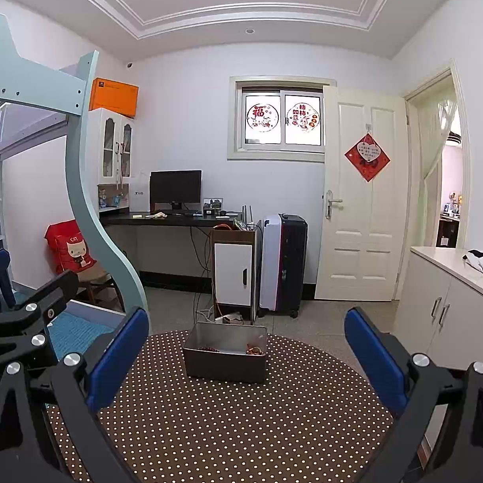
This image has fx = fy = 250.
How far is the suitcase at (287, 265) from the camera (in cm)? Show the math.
Actual span ≈ 33.0 cm
Opposite edges: (262, 264), (304, 267)
Span in the image = √((304 − 262)² + (267 − 264)²) = 42 px
Distance = focal length × actual span ÷ span in the image = 250 × 33.0 ÷ 42 = 196.4 cm
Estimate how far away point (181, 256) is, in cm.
248.0
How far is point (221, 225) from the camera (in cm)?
173.6
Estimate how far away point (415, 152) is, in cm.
182.6
